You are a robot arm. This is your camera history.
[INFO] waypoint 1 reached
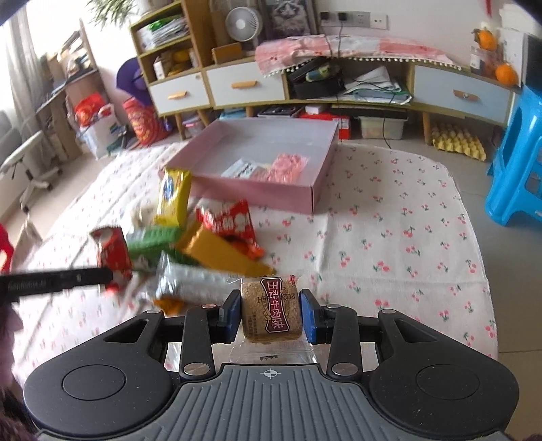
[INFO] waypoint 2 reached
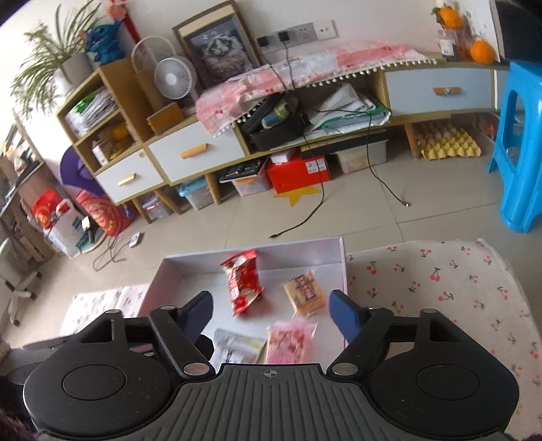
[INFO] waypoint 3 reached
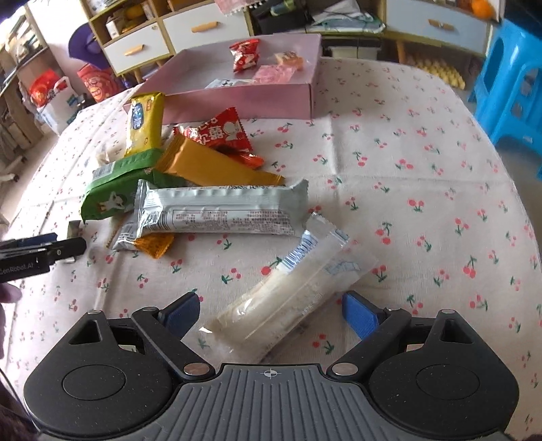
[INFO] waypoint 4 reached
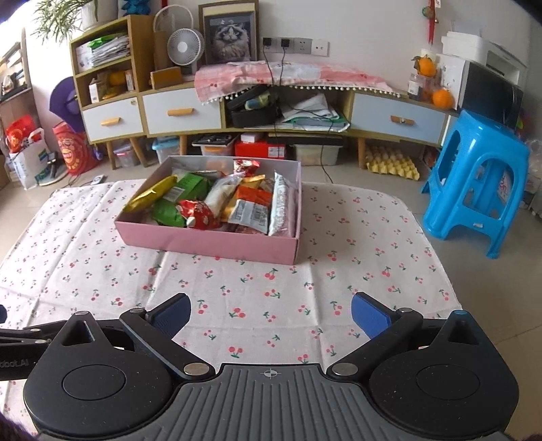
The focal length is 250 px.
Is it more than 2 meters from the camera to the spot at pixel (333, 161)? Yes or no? No
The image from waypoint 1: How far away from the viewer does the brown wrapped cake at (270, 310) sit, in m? 0.122 meters
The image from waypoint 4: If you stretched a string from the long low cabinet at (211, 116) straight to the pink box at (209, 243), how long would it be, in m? 0.865 meters
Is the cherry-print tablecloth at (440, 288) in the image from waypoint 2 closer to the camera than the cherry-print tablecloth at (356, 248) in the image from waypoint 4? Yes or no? Yes
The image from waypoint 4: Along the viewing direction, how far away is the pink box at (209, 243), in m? 0.306 meters
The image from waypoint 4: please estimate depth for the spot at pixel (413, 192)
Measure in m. 1.021 meters
